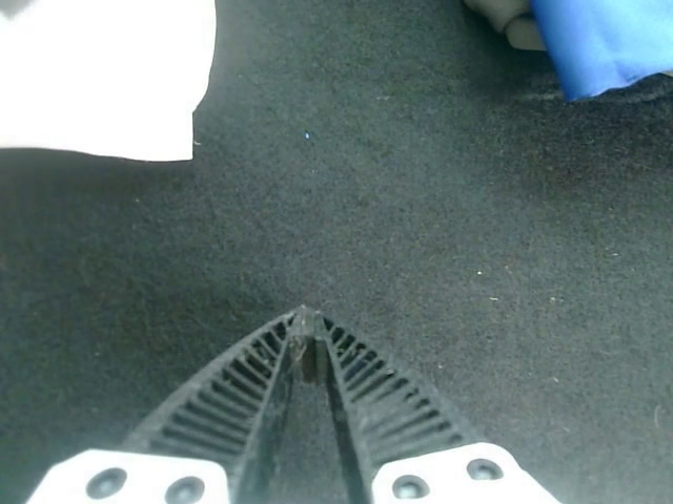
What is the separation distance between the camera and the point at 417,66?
0.617 ft

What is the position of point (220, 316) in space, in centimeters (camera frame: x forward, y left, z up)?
(16.0, 4.5, -2.2)

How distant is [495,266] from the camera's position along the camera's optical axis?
172 millimetres

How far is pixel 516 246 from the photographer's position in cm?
17.5

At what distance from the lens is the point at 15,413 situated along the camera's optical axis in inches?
5.79

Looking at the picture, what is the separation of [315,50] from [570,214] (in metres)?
0.116

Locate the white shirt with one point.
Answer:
[100,74]

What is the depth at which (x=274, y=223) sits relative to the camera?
0.168m

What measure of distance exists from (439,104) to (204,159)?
0.299 feet

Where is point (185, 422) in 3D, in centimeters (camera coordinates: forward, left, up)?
(9.0, 3.2, -3.2)

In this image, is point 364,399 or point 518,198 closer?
point 364,399

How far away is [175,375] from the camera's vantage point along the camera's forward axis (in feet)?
0.508

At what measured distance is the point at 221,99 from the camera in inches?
6.96

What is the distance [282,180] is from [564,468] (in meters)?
0.138

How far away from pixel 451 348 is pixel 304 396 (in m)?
0.053

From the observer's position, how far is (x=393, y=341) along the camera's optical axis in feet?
0.534
